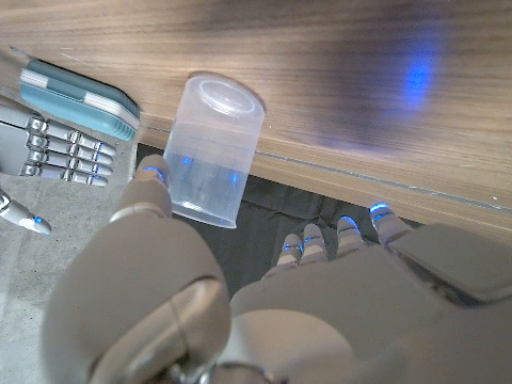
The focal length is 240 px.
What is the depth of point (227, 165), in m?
0.180
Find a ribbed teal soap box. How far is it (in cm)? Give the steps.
Pixel: (75, 97)
Edges: (72, 121), (87, 78)
Span in pixels = √((87 - 72)² + (121 - 78)²) = 46 px
Actual span ≈ 5.0 cm
Depth = focal length × actual span / span in pixels = 240 × 5.0 / 46 = 26.1 cm
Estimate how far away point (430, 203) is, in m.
0.308
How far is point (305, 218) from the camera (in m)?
0.653
